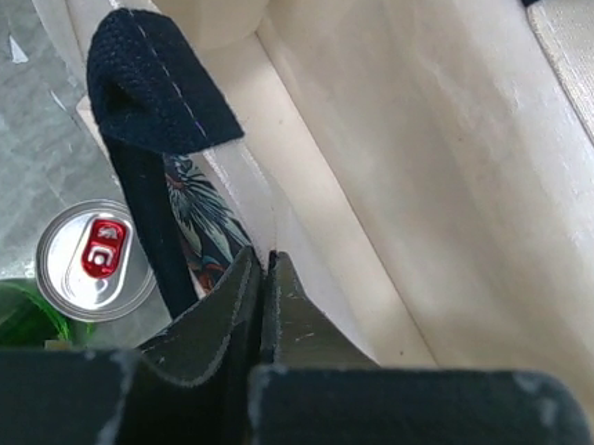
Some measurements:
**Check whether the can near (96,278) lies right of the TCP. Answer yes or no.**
no

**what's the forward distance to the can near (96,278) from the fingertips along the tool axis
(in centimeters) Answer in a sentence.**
I'd say 3.5 cm.

